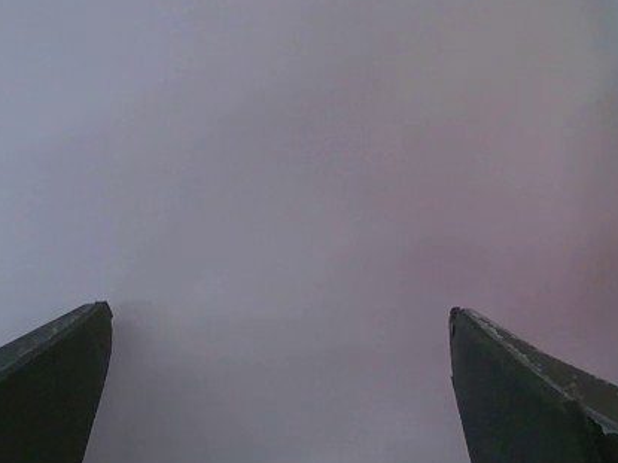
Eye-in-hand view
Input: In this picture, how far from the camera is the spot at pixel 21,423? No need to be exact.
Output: 10 cm
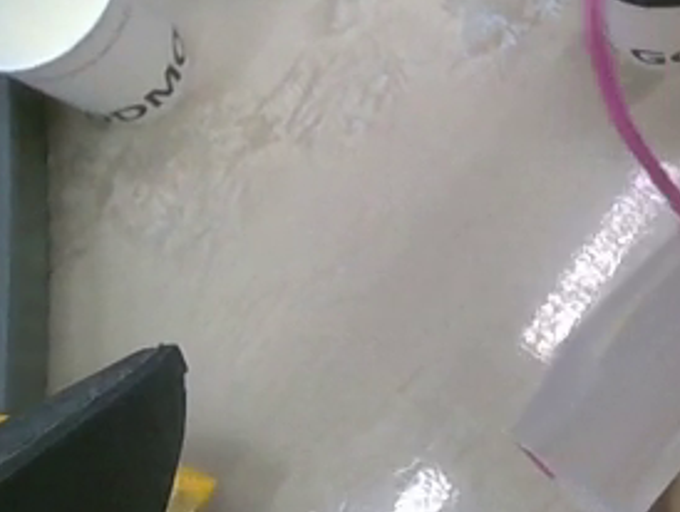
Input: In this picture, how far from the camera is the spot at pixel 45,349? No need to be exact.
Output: 54 cm
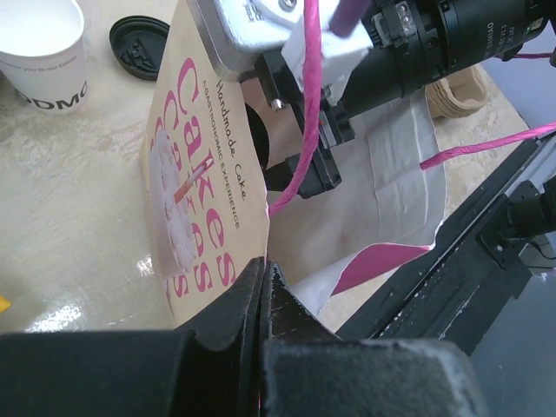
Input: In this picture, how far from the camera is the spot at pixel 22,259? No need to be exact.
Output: 32 cm
